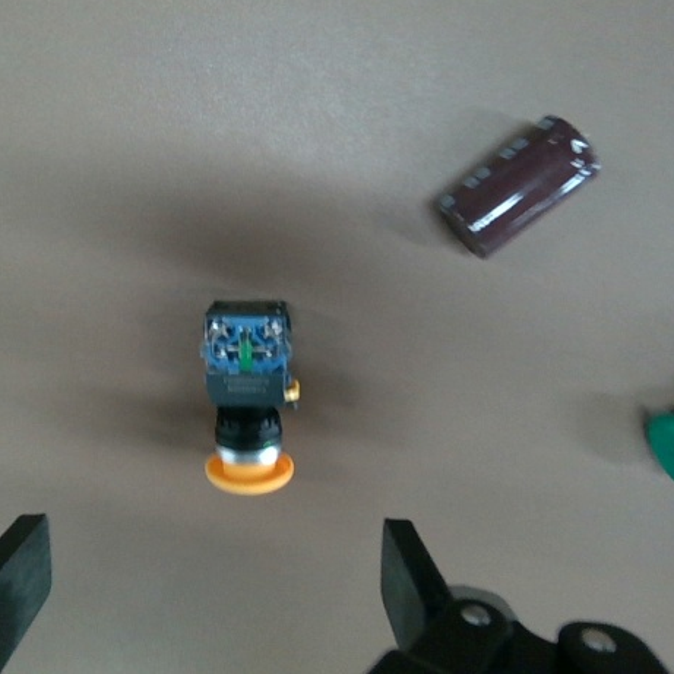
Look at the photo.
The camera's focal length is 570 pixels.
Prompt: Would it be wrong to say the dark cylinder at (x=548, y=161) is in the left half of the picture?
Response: Yes

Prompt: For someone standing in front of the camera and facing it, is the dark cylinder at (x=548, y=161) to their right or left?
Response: Left

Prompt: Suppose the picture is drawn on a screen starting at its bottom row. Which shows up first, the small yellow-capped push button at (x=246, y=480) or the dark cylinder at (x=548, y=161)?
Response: The small yellow-capped push button

